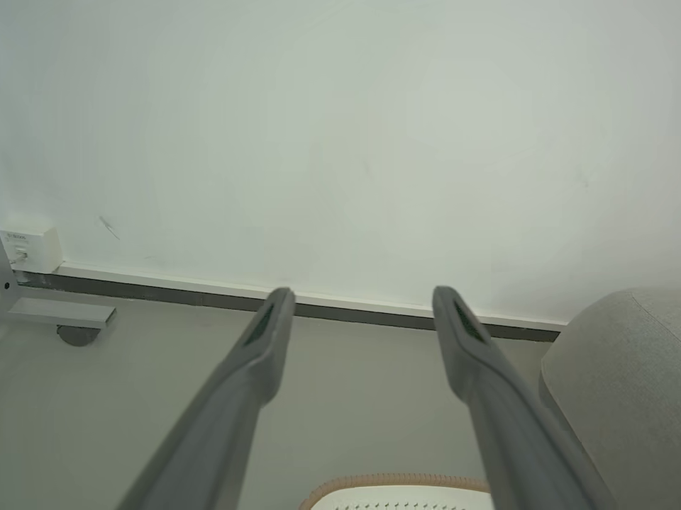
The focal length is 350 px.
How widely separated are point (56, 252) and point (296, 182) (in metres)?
0.509

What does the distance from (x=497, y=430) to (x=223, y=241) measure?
0.719m

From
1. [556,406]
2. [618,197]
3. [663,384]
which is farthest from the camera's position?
[618,197]

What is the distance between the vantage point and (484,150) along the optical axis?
644 mm

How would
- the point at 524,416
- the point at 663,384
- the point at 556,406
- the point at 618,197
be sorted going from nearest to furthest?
the point at 524,416, the point at 663,384, the point at 556,406, the point at 618,197

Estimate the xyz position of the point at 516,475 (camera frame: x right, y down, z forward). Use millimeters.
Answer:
(30, 38, 55)

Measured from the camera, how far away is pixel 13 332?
25.57 inches

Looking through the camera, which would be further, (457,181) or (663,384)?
(457,181)

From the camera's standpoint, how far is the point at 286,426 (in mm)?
585

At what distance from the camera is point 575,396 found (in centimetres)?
55.0

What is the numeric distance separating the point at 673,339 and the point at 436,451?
1.317 feet

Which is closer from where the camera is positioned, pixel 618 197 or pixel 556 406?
pixel 556 406

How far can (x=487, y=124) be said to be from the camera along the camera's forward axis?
62.1cm

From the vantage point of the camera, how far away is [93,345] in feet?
2.164

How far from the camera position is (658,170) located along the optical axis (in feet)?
2.190

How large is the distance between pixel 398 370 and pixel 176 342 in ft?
1.522

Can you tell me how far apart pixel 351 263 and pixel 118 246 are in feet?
1.590

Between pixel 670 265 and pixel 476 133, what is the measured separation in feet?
2.081

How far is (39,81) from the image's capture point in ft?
1.861

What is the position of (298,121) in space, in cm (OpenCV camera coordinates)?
(-7.2, -23.2, 61.2)

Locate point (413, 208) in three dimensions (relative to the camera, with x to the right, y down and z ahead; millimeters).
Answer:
(148, -94, 701)

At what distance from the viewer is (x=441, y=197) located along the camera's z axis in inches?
27.15

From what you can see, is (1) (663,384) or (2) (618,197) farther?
(2) (618,197)
